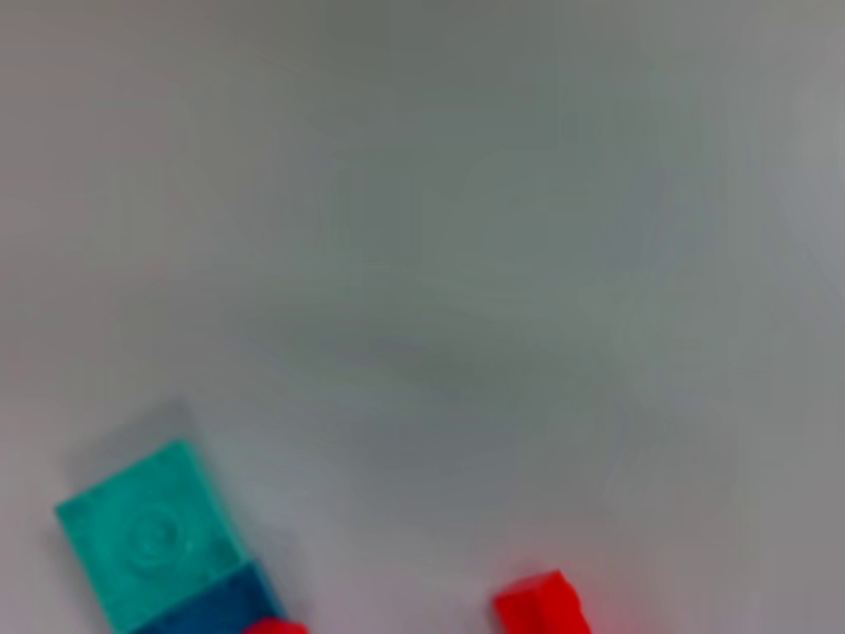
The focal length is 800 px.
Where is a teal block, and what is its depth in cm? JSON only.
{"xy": [151, 534], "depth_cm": 18.4}
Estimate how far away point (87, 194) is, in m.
0.207
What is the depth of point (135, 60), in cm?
21.4
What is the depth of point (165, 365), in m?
0.200
